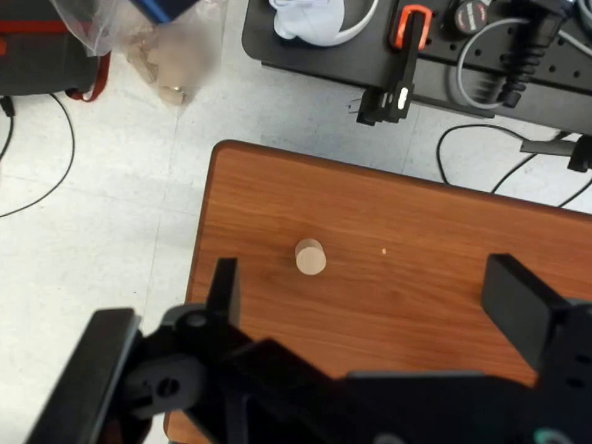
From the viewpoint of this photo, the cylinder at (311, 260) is 45 centimetres away.
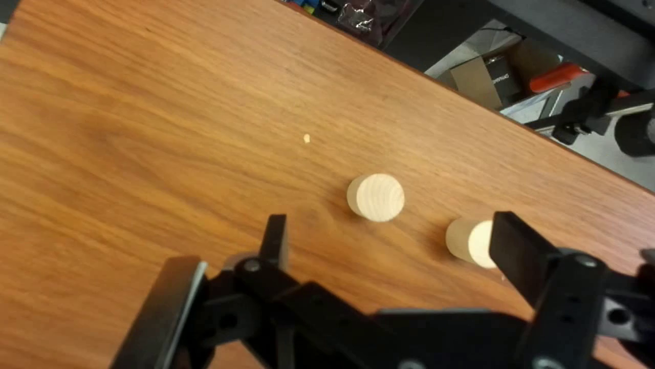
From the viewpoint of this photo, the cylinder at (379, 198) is 23 centimetres away.
